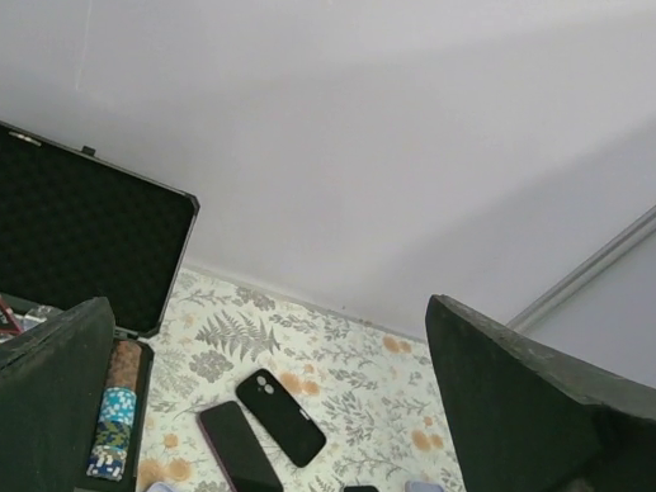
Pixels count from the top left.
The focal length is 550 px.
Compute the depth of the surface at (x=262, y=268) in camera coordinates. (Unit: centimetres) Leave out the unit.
97.9
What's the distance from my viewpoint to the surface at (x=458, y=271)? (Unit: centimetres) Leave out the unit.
106.7
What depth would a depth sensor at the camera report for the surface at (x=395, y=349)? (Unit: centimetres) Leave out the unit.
110.5
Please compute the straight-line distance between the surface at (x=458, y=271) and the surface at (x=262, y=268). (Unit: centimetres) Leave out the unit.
37.6
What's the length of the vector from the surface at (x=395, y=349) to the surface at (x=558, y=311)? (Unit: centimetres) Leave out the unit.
34.2
